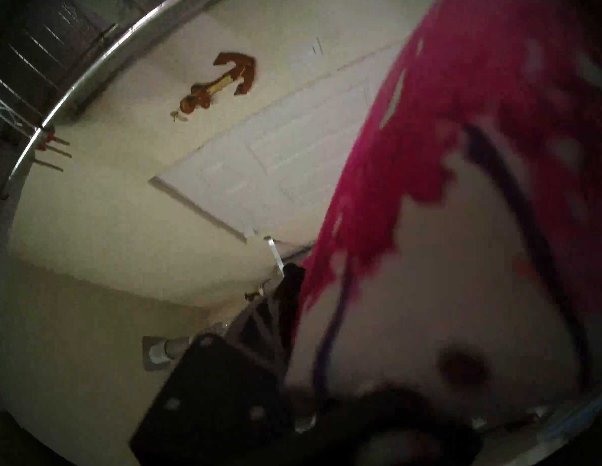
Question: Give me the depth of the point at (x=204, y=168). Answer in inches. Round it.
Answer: 45 inches

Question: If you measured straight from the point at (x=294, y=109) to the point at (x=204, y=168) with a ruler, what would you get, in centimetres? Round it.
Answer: 50 centimetres

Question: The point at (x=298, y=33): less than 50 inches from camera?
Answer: yes

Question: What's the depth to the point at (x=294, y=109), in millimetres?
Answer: 1001 millimetres

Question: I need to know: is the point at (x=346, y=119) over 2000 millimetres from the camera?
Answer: no

